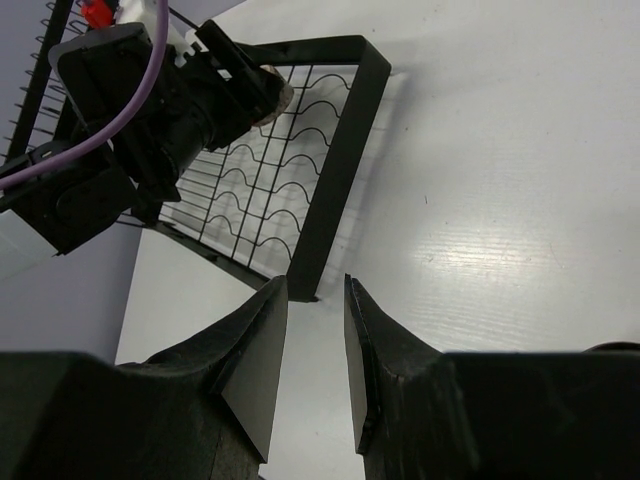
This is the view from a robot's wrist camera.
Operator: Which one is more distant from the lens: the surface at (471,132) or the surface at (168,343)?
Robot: The surface at (168,343)
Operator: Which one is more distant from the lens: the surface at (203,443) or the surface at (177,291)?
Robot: The surface at (177,291)
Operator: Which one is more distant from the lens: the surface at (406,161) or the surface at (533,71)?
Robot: The surface at (406,161)
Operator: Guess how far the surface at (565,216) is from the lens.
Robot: About 31.2 cm
